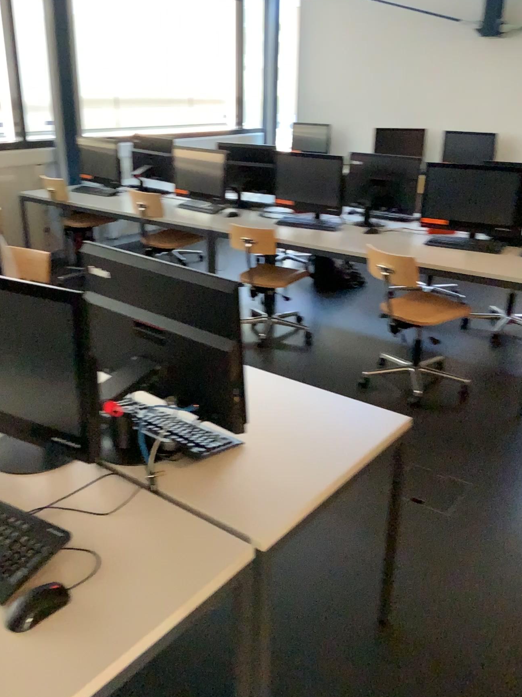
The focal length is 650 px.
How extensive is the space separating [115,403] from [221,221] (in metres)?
3.09

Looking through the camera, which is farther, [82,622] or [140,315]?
[140,315]

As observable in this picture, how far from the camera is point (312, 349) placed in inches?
167

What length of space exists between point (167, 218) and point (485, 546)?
10.2ft

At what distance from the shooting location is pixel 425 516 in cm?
262

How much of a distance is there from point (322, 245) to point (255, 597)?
294 cm

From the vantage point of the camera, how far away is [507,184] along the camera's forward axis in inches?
147

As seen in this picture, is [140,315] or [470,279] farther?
[470,279]

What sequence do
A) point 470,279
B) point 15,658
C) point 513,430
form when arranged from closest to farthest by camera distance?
point 15,658, point 513,430, point 470,279

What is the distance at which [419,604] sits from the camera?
7.13ft

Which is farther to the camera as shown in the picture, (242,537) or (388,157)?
(388,157)

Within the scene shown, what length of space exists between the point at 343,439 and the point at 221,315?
513 mm

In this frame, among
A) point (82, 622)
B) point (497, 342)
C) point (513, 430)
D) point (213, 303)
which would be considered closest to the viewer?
point (82, 622)

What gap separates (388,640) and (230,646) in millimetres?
491

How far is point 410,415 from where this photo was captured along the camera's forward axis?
11.4ft

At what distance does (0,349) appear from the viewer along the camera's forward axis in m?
1.52

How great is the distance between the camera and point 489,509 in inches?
105

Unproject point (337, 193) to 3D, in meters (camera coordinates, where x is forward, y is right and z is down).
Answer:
(4.56, 0.54, -1.10)

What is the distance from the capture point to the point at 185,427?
1.63m

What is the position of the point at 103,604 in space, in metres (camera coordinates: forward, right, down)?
(1.16, -0.28, 0.45)

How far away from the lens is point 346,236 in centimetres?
407

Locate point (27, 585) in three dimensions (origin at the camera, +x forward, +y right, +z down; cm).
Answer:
(117, -42, 43)

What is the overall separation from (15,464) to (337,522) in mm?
1405
